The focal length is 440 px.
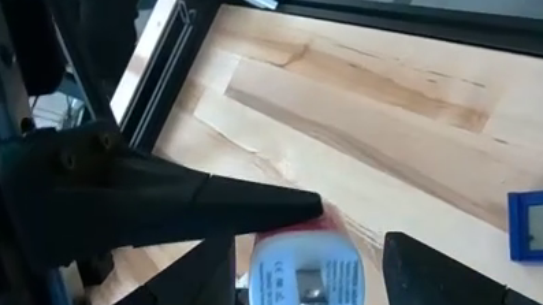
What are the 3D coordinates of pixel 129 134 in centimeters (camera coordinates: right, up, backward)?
(-18.2, 2.2, -57.1)

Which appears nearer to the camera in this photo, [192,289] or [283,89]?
[192,289]

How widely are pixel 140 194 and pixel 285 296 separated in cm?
4.6

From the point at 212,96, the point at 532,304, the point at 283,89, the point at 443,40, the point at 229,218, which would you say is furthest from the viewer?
the point at 212,96

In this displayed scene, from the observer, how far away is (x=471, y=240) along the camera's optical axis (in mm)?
240

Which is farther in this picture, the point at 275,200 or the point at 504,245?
the point at 504,245

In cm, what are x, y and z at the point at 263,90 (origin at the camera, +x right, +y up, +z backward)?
(-0.8, 5.7, -42.2)

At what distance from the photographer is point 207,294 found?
0.074 meters

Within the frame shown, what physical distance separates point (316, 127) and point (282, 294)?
25.1cm

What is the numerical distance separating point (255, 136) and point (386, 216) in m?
0.163

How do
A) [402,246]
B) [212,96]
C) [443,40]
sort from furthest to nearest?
1. [212,96]
2. [443,40]
3. [402,246]

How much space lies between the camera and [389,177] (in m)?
0.291

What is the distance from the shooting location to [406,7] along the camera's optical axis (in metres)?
0.328

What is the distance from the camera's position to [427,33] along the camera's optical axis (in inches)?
12.08

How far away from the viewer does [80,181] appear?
12.5 centimetres

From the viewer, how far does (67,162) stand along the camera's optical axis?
123 mm

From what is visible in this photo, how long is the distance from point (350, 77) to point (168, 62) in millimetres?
281

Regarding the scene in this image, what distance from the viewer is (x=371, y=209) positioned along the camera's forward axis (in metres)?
0.293

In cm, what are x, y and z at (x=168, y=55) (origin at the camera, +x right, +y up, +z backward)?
(-12.7, 11.9, -55.7)

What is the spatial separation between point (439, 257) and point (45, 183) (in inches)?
3.76

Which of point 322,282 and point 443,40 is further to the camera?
point 443,40

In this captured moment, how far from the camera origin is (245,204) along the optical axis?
120mm

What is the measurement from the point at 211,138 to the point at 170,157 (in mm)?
76
